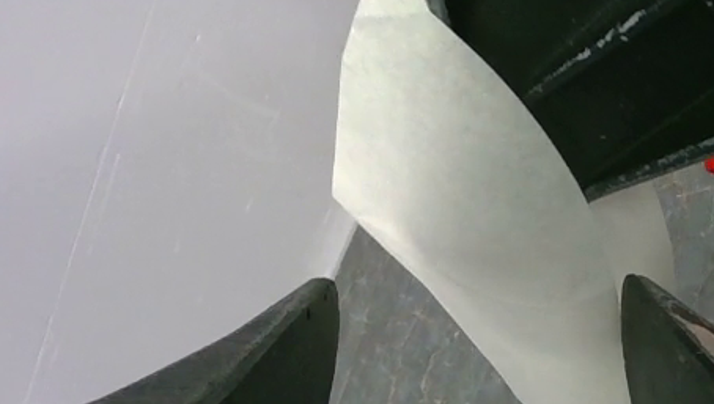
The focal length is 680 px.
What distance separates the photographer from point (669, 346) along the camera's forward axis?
10.1 cm

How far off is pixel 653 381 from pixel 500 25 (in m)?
0.066

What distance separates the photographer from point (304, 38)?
2.043ft

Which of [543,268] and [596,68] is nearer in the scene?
[596,68]

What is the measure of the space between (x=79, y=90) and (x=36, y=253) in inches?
5.81

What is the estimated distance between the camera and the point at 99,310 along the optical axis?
0.671m

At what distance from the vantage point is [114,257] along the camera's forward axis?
25.69 inches

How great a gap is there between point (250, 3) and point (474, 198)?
1.643ft

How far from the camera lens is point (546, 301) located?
5.39 inches

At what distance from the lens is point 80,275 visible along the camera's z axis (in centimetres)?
64.8

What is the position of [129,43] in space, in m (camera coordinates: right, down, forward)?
(-0.173, -0.124, 0.573)

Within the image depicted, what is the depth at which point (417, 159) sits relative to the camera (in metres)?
0.134

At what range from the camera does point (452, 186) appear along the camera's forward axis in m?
0.132

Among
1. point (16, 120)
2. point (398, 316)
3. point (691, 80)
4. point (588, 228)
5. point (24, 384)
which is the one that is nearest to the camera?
point (691, 80)

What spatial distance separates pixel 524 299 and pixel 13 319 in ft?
1.982

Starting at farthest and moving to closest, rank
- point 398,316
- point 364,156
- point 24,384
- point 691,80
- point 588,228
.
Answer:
point 24,384 → point 398,316 → point 364,156 → point 588,228 → point 691,80

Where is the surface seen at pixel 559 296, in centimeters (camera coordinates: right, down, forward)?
(4.1, 1.9, 13.5)

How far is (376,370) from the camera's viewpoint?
0.637m

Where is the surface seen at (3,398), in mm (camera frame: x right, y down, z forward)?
(-310, 177, 675)

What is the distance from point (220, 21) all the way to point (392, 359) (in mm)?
326

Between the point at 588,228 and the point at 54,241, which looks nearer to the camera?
the point at 588,228

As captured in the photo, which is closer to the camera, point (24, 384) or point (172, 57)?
point (172, 57)
